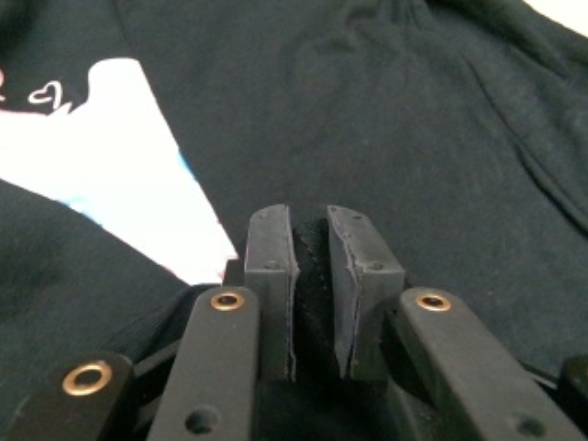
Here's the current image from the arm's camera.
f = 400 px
[request] Estimate the distance from the camera to the black t-shirt near (397,118). A rough figure will do.
[reply] 16 centimeters.
[request] How much farther from the camera is pixel (135,177) than pixel (32,364)? A rough figure will do.
[reply] 4 centimeters.
[request] Tell me the distance from the viewpoint to pixel (239,147). A rough figure will do.
[reply] 15 centimeters.
[request] Is it the case that pixel (452,98) lies farther from the camera than pixel (223,318)?
[reply] Yes.
